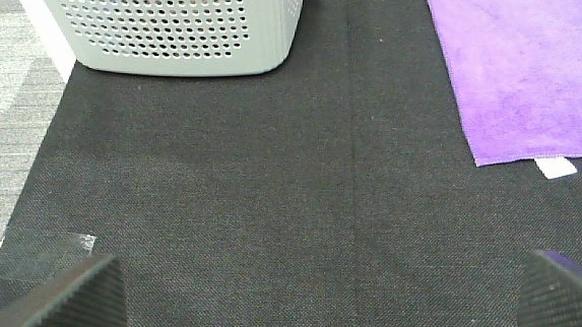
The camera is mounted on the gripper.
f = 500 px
### can u tell if the tag is left or right of gripper
Tell me briefly.
The tag? right.

### How far forward of the tool tip is the tag, along the tool axis, in m? Roughly is fine. Tell me briefly.
Estimated 0.26 m.

